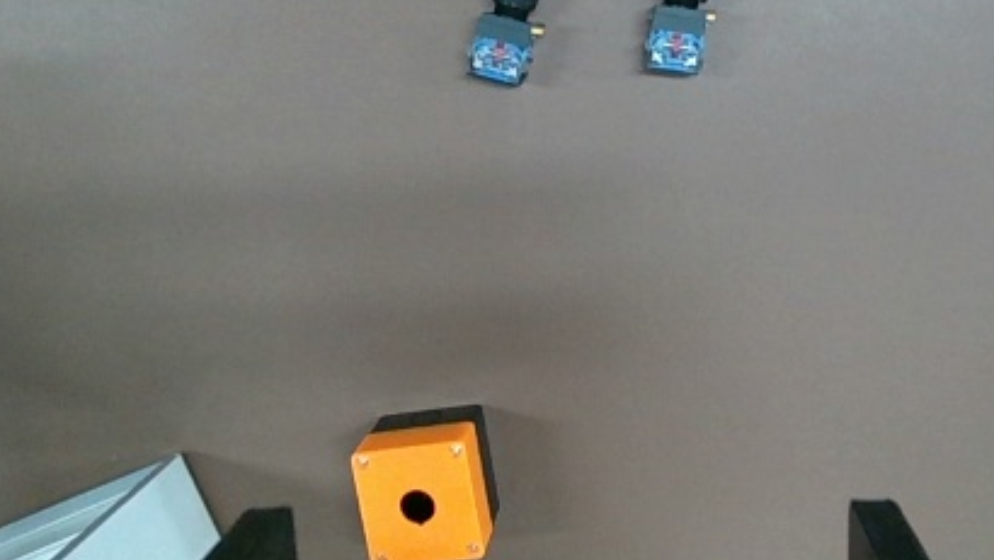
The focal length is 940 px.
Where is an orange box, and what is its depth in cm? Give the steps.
Location: (423, 471)
Endpoints: (358, 499), (492, 479)
Span in pixels = √((492 - 358)² + (499 - 479)²) = 135 px
True span ≈ 8.4 cm
Distance from the camera = focal length · true span / span in pixels = 940 · 8.4 / 135 = 58.5 cm
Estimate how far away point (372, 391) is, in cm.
63.4
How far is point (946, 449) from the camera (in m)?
0.631
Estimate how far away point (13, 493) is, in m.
0.650
